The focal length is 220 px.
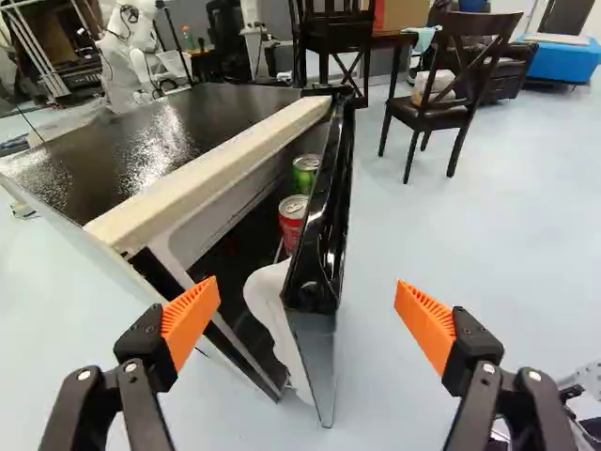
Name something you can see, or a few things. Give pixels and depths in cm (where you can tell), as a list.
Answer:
- upright green can (304, 176)
- fridge (160, 136): 33.5 cm

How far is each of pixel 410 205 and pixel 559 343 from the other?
35.86 inches

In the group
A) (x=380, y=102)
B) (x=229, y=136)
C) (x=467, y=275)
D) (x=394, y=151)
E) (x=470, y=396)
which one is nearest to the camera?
(x=470, y=396)

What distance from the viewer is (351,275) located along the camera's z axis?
1082 millimetres

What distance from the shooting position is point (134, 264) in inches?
8.02

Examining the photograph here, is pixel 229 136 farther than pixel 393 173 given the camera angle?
No

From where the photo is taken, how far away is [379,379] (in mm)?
772

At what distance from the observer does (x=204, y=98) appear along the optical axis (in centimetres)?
47.7

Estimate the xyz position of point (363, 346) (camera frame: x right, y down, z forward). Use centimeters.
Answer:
(20.5, 42.4, 85.1)

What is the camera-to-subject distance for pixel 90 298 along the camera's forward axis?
1063 mm

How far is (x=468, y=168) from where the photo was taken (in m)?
1.682

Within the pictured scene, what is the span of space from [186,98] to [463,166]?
190.6cm

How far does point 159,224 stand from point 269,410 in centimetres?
77.6

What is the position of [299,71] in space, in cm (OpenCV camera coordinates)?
(-11.2, -168.4, 229.7)

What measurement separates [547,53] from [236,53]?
354.0cm

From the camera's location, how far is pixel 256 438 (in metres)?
0.676

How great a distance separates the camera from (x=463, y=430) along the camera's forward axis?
0.079 metres

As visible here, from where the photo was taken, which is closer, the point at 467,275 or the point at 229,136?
the point at 229,136
